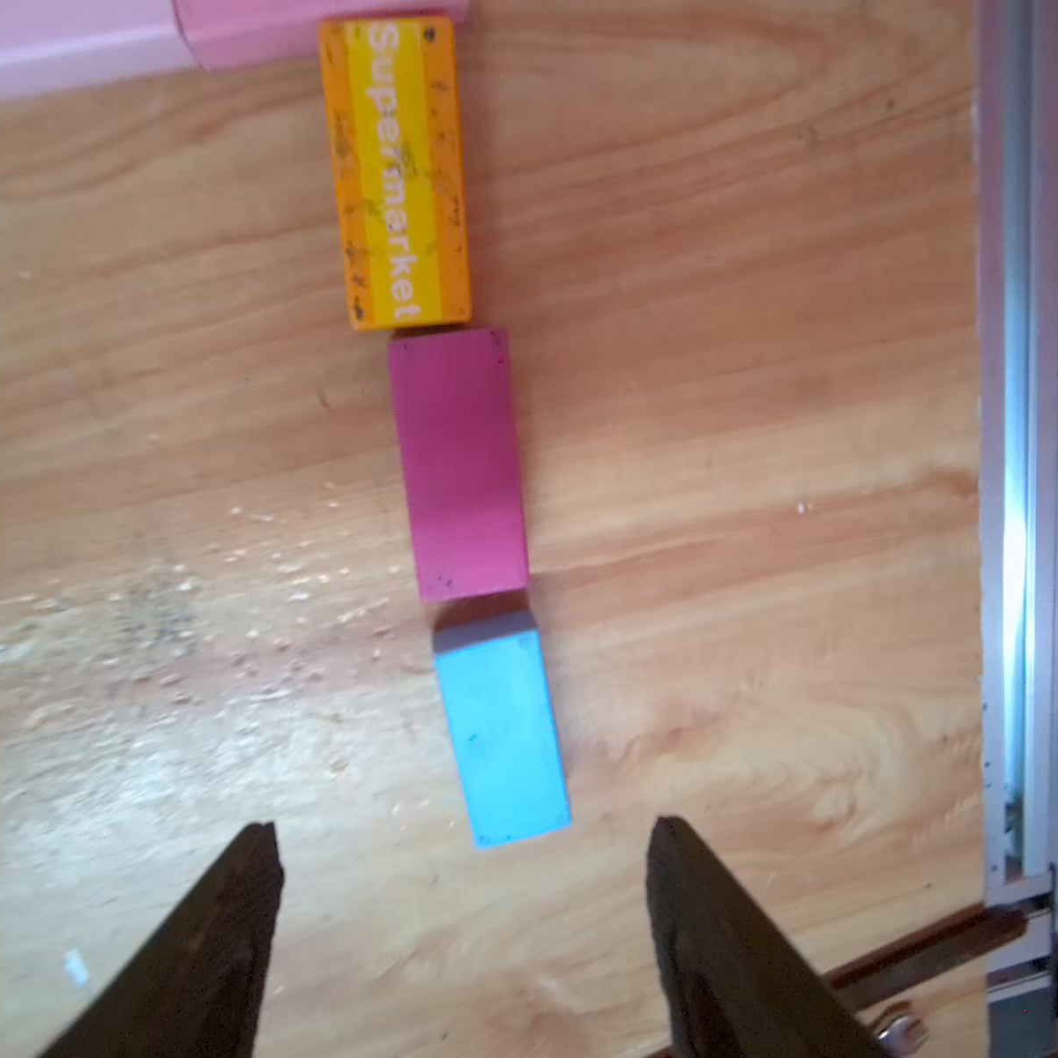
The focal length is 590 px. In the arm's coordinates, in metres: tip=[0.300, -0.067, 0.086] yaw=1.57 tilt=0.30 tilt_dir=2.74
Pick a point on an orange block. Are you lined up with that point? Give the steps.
Orange block: at (398, 175)
Going straight down, the gripper lands at: (444, 677)
Offset right in the image ≈ -0.010 m
Offset up in the image ≈ 0.113 m
Image right, in the arm's axes = (cos(yaw), sin(yaw)) = (cos(1.57), sin(1.57)) = (0.001, 1.000)
Image up, in the arm's axes = (-sin(yaw), cos(yaw)) = (-1.000, 0.001)
Move = offset right × image right + offset up × image up = -0.010 × (0.001, 1.000) + 0.113 × (-1.000, 0.001) = (-0.113, -0.010) m
Target = tip + move = (0.300, -0.067) + (-0.113, -0.010) = (0.187, -0.077) m
Distance to move = √((-0.113)² + (-0.010)²) = 0.113 m
Lined up (within 0.02 m)? 0.113 ≥ 0.02, so no
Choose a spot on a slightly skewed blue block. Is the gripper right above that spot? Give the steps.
Slightly skewed blue block: at (503, 737)
Going straight down, the gripper lands at: (444, 677)
Offset right in the image ≈ 0.016 m
Offset up in the image ≈ -0.016 m
Image right, in the arm's axes = (cos(yaw), sin(yaw)) = (cos(1.57), sin(1.57)) = (0.001, 1.000)
Image up, in the arm's axes = (-sin(yaw), cos(yaw)) = (-1.000, 0.001)
Move = offset right × image right + offset up × image up = 0.016 × (0.001, 1.000) + (-0.016) × (-1.000, 0.001) = (0.016, 0.016) m
Target = tip + move = (0.300, -0.067) + (0.016, 0.016) = (0.316, -0.051) m
Distance to move = √(0.016² + 0.016²) = 0.023 m
Lined up (within 0.02 m)? 0.023 ≥ 0.02, so no
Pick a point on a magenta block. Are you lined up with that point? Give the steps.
Magenta block: at (459, 464)
Going straight down, the gripper lands at: (444, 677)
Offset right in the image ≈ 0.004 m
Offset up in the image ≈ 0.053 m
Image right, in the arm's axes = (cos(yaw), sin(yaw)) = (cos(1.57), sin(1.57)) = (0.001, 1.000)
Image up, in the arm's axes = (-sin(yaw), cos(yaw)) = (-1.000, 0.001)
Move = offset right × image right + offset up × image up = 0.004 × (0.001, 1.000) + 0.053 × (-1.000, 0.001) = (-0.053, 0.004) m
Target = tip + move = (0.300, -0.067) + (-0.053, 0.004) = (0.247, -0.063) m
Distance to move = √((-0.053)² + 0.004²) = 0.053 m
Lined up (within 0.02 m)? 0.053 ≥ 0.02, so no
